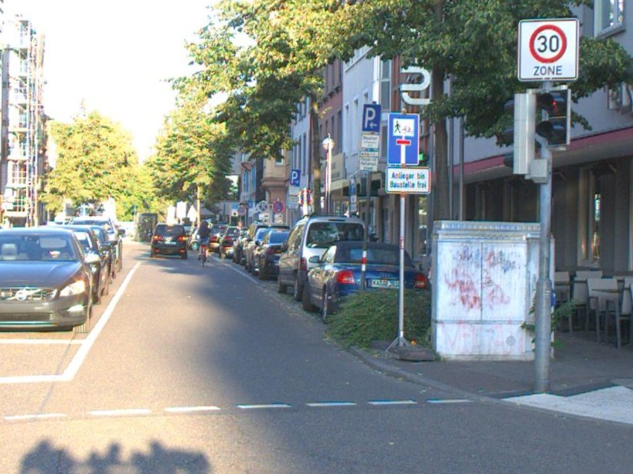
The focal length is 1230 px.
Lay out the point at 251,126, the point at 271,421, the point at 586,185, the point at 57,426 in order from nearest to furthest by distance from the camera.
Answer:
the point at 57,426 < the point at 271,421 < the point at 586,185 < the point at 251,126

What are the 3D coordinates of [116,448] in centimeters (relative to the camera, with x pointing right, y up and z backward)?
(-136, -138, -835)

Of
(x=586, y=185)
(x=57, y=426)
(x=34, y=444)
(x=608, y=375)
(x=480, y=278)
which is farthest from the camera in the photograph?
(x=586, y=185)

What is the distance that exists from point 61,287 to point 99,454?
8994 millimetres

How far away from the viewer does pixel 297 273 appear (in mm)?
27434

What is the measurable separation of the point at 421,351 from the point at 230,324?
15.6ft

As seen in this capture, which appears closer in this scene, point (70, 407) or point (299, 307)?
point (70, 407)

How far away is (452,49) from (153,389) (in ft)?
24.5

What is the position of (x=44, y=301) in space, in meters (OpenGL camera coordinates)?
(-3.69, -0.83, -16.65)

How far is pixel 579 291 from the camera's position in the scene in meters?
19.1

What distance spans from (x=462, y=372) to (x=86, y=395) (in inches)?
180

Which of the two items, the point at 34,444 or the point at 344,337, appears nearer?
the point at 34,444

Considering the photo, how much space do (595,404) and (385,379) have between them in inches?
89.8

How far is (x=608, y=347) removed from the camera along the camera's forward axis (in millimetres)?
16167

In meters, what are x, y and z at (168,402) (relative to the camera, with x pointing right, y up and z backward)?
(-1.29, -1.37, -10.68)

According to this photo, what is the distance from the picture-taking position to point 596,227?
22341 mm

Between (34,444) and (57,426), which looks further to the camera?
(57,426)

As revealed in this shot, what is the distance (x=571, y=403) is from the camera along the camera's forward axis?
459 inches

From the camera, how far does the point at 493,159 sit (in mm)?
23773

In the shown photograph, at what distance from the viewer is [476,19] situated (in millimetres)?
14942

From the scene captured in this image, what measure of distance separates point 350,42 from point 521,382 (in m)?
6.29

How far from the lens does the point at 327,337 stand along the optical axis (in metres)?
17.6

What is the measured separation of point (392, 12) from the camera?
17329mm
